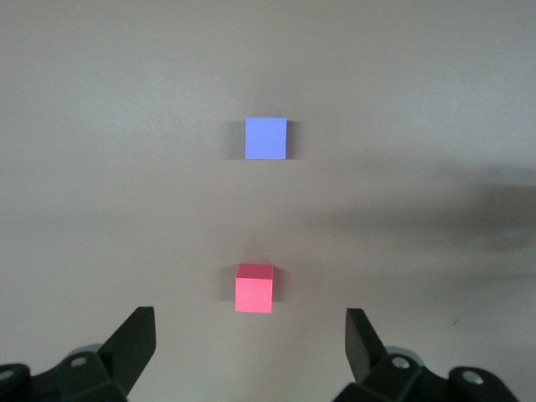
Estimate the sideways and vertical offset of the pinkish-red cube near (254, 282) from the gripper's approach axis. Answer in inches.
Left: 0.7 inches, then down: 3.9 inches.

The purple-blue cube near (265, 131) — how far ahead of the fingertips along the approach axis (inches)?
13.0 inches.

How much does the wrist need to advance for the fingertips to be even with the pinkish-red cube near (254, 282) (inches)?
14.4 inches.

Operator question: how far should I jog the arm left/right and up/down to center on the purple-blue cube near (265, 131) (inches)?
Right: 0.1 inches, then up: 5.6 inches.

